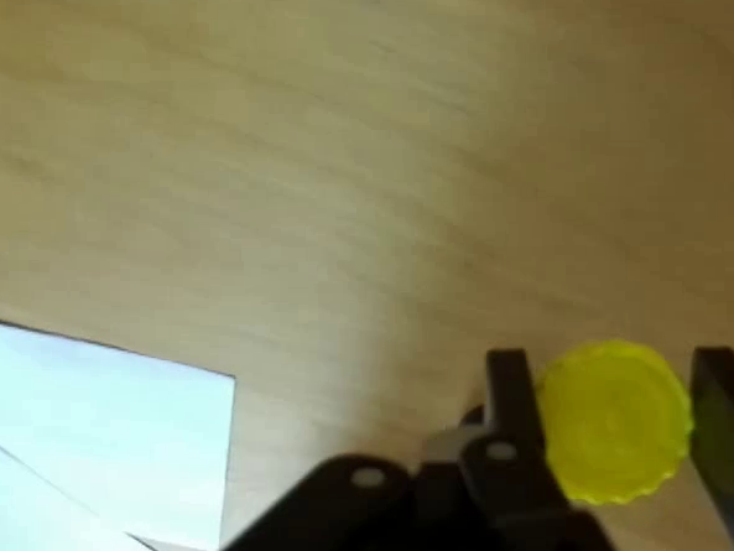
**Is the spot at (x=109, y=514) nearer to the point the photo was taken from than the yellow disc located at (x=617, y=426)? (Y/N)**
N

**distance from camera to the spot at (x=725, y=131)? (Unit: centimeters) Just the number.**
24.8

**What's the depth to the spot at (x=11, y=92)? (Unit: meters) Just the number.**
0.284

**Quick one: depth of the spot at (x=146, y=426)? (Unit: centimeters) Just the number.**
32.2

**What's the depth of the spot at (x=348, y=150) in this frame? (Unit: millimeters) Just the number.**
271

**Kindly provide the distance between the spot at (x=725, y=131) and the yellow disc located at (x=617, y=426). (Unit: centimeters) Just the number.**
12.4

